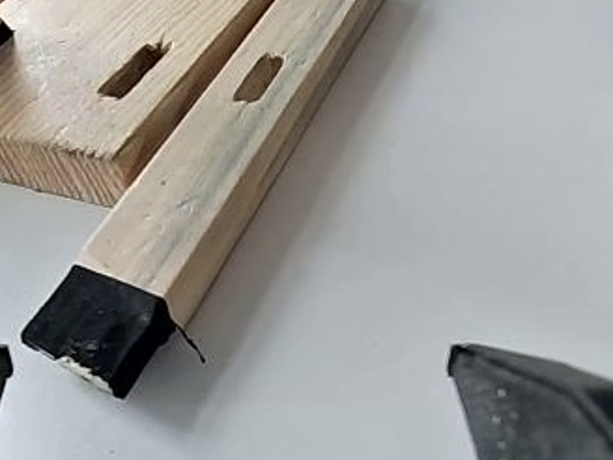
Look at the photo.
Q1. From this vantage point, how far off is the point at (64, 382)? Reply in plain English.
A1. Maybe 15.0cm.

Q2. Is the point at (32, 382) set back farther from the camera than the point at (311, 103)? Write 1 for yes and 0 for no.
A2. 0

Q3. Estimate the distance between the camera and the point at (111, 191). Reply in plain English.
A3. It's about 19.4cm away.

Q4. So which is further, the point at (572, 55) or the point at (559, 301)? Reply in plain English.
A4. The point at (572, 55) is farther.

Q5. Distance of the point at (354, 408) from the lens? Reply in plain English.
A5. 13.7cm or so.

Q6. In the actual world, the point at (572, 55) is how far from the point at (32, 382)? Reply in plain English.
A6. Around 21.4cm.

